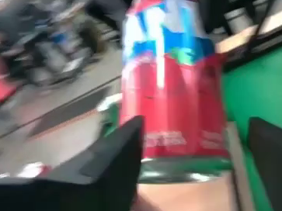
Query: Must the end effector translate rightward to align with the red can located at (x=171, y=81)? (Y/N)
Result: N
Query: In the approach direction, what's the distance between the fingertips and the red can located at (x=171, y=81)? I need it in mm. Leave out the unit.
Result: 25
